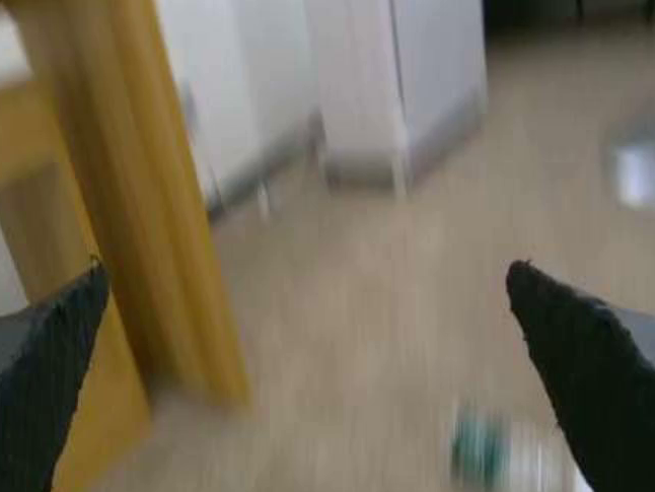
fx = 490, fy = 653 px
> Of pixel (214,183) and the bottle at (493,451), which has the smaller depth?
the bottle at (493,451)
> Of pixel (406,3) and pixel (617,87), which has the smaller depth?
pixel (406,3)
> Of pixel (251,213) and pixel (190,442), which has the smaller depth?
pixel (190,442)
